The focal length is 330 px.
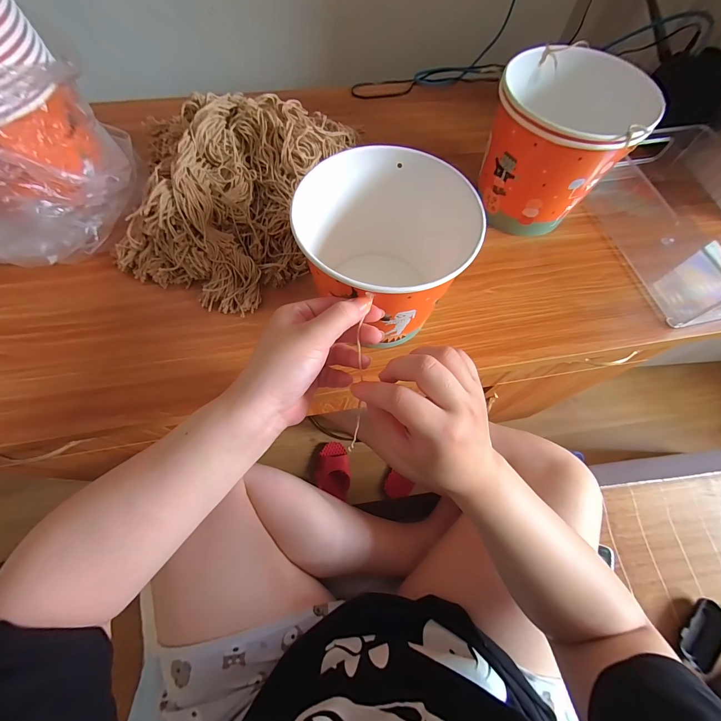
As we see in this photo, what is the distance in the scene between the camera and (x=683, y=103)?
47.9 centimetres

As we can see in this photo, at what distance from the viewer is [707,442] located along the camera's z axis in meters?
1.060

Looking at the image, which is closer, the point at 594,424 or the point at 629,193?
the point at 629,193

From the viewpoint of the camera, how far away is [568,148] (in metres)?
0.333

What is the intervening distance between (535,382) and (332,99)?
616 millimetres

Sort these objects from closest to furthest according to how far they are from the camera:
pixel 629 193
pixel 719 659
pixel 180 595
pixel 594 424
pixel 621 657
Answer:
pixel 621 657, pixel 180 595, pixel 629 193, pixel 719 659, pixel 594 424

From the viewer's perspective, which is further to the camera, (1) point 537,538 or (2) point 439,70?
(2) point 439,70

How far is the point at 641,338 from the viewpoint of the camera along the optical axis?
1.292 ft

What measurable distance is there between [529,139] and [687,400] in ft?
3.951

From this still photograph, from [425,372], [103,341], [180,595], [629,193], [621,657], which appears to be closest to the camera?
[425,372]

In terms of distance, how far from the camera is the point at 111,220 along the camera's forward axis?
398 mm

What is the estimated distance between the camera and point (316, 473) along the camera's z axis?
1006mm

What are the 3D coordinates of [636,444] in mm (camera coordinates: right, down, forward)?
(990, 302, 1169)

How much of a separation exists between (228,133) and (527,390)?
2.117 feet

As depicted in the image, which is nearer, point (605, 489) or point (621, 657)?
point (621, 657)

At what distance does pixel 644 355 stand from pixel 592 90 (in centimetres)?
42.3

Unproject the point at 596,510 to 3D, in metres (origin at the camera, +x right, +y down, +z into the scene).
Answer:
(0.316, 0.201, 0.437)

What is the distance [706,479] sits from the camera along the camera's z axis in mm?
652

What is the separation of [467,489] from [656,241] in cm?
44.6

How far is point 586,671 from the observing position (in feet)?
0.911

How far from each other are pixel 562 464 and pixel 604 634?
0.662 ft

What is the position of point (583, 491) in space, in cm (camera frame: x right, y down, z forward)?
(29.7, 17.5, 43.4)

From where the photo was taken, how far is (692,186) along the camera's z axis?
49.3 centimetres
